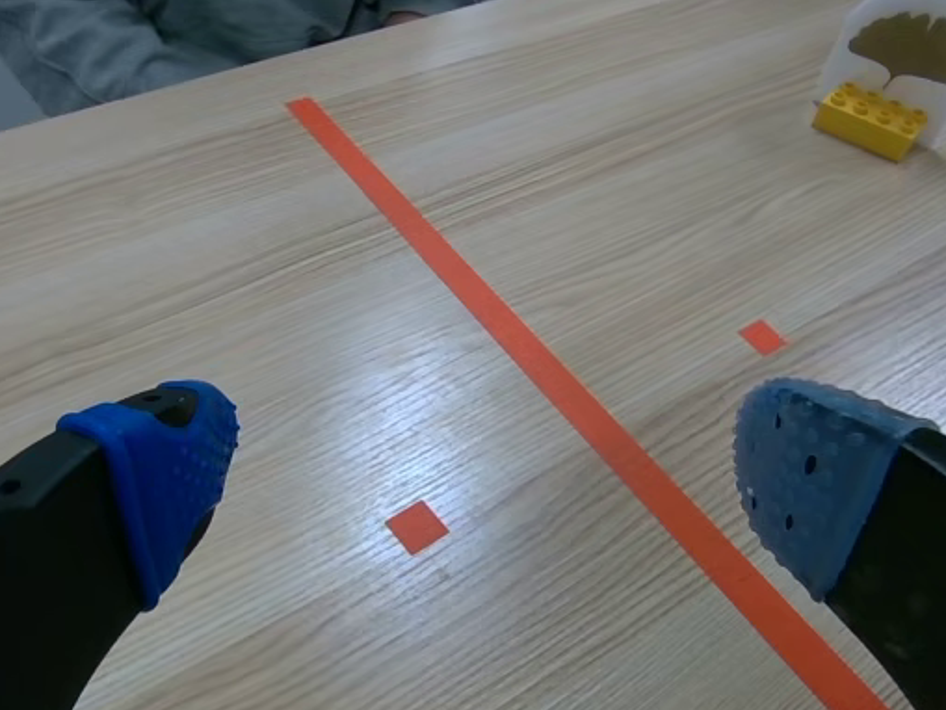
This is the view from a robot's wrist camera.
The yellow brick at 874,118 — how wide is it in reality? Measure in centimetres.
About 4.2 cm.
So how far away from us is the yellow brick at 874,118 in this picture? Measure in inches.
About 19.5 in.
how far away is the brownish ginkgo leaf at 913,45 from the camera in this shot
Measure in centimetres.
About 47.9 cm.
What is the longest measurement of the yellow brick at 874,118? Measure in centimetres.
About 6.7 cm.
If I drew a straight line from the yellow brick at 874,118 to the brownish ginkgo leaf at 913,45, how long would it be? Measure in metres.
About 0.048 m.
